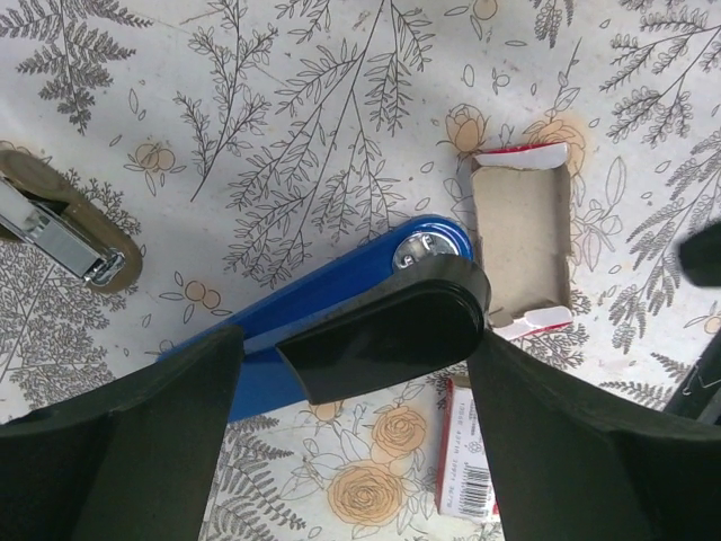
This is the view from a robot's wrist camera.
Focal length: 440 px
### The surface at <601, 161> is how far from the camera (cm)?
Approx. 18.6 cm

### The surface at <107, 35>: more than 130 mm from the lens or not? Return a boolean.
True

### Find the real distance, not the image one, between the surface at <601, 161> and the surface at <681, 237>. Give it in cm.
Approx. 5.2 cm

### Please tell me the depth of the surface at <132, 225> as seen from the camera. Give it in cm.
Approx. 19.0 cm

